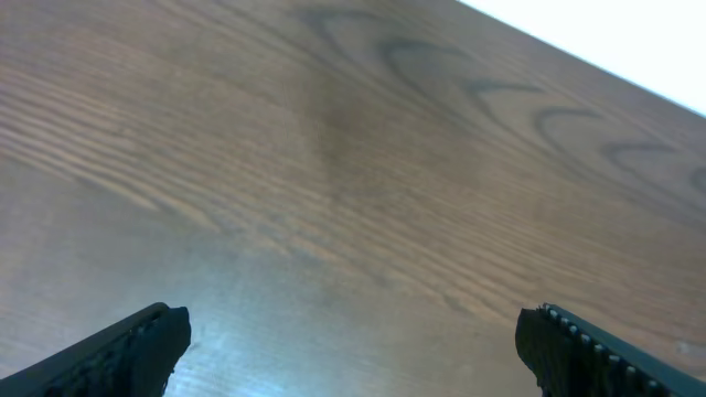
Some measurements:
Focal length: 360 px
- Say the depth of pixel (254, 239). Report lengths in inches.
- Estimated at 14.0 inches.
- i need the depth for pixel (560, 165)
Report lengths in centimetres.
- Close to 43.4 centimetres.
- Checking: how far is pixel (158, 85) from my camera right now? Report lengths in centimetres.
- Depth: 35.6 centimetres.
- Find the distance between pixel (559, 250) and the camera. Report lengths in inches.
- Its depth is about 16.5 inches.
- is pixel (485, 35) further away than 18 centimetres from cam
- Yes.
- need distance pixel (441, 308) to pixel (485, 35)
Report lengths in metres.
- I get 0.328 metres.
